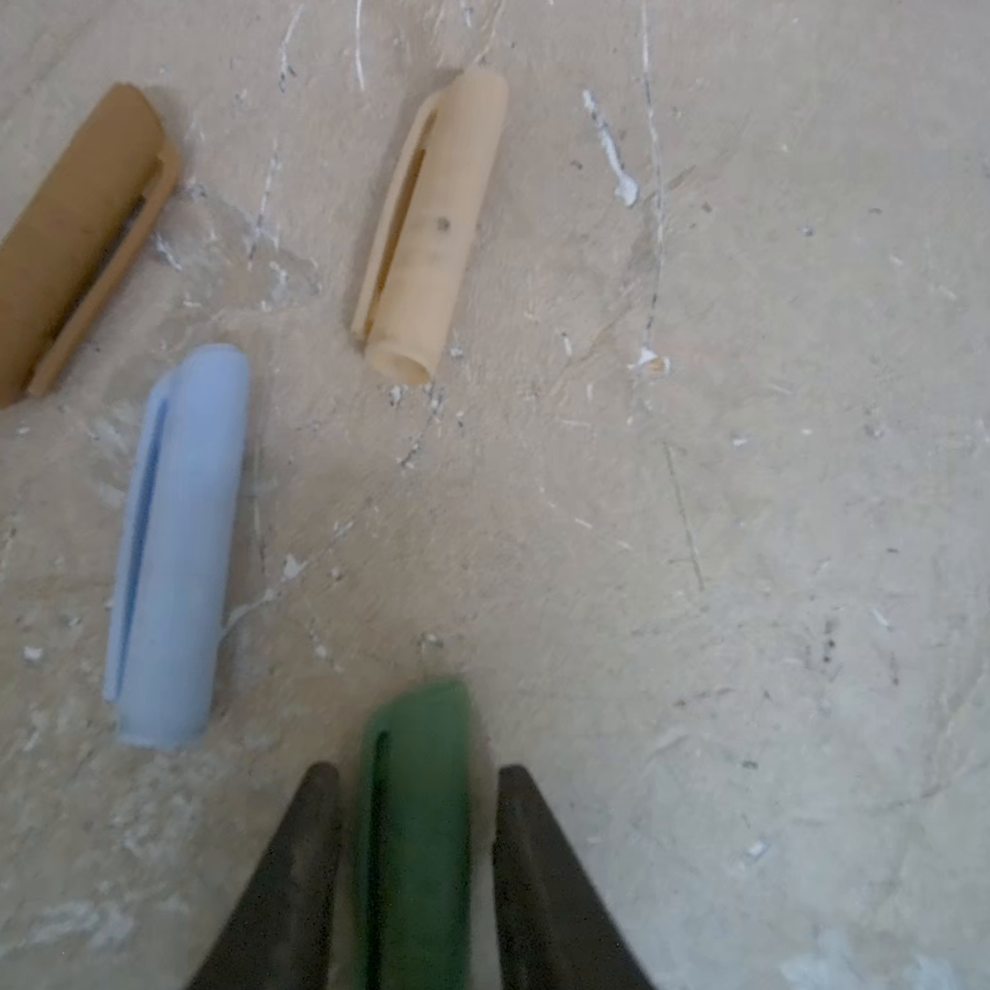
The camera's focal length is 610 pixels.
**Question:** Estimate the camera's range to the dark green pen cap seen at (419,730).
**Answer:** 9.3cm, roughly.

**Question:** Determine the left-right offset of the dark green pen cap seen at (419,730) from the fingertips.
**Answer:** Best guess: 0.1cm to the right.

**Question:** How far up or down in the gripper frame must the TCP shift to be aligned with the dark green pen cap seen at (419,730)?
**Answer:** Offset is 1.2cm up.

